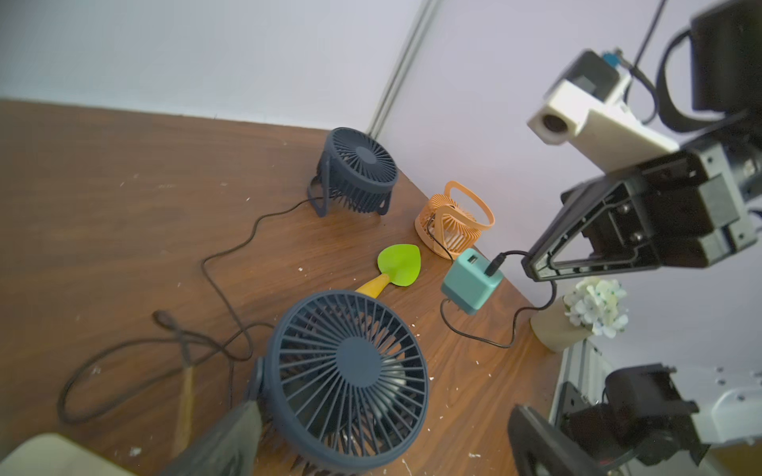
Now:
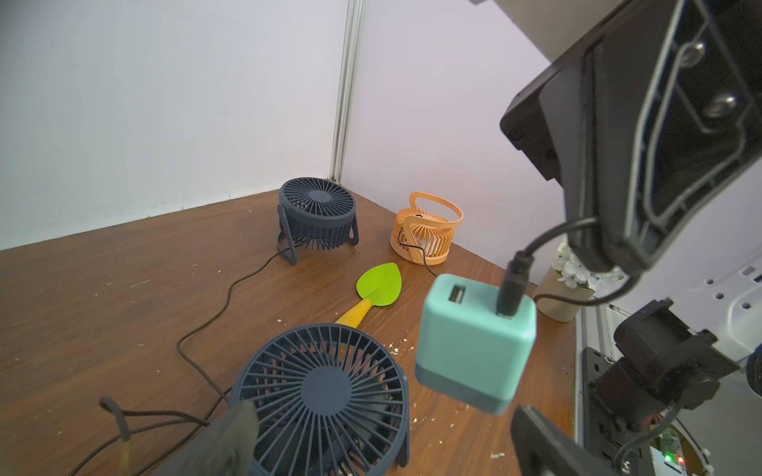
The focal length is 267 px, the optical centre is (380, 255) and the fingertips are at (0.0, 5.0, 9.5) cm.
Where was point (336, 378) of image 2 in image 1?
[369, 353]
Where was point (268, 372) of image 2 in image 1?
[307, 328]
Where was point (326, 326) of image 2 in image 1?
[362, 297]
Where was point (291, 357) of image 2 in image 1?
[328, 319]
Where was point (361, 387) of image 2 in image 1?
[390, 369]
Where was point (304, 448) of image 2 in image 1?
[336, 411]
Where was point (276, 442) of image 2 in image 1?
[311, 399]
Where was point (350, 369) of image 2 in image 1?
[380, 347]
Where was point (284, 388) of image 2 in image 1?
[320, 348]
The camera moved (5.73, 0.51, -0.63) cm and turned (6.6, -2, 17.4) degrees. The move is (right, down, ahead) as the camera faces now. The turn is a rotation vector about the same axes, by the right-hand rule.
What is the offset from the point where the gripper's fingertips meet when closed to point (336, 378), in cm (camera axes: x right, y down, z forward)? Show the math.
Same point in image 1: (369, 353)
Lens distortion: small
With the camera's turn undone = (369, 353) rotated by (-6.6, 2, -17.4) degrees = (414, 387)
Parallax in x = 414 - 336 = 78 px
Pixels from centre = 414 - 380 = 34 px
Depth = (focal length * move right - pixels from centre * move ahead) / parallax = (267 * 5.73 - 34 * (-0.63)) / 78 = (1529.91 - (-21.42)) / 78 = 1551.33 / 78 = 19.9 cm
Right of the camera ≈ -3.3 cm
Down from the camera ≈ 8.6 cm
Offset = (right, down, depth) - fingertips = (-3.3, 8.6, 19.9) - (0.0, 5.0, 9.5) = (-3.3, 3.6, 10.4) cm
Between the fingers? no
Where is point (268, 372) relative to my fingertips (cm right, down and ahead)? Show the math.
Same point in image 1: (307, 328)
Lens distortion: small
With the camera's turn undone = (307, 328) rotated by (-6.6, 2, -17.4) degrees = (345, 379)
Parallax in x = 345 - 268 = 77 px
Pixels from centre = 345 - 380 = -35 px
Depth = (focal length * move right - pixels from centre * move ahead) / parallax = (267 * 5.73 - (-35) * (-0.63)) / 77 = (1529.91 - 22.05) / 77 = 1507.86 / 77 = 19.6 cm
Right of the camera ≈ -8.3 cm
Down from the camera ≈ 8.0 cm
Offset = (right, down, depth) - fingertips = (-8.3, 8.0, 19.6) - (0.0, 5.0, 9.5) = (-8.3, 3.0, 10.1) cm
Between the fingers? no
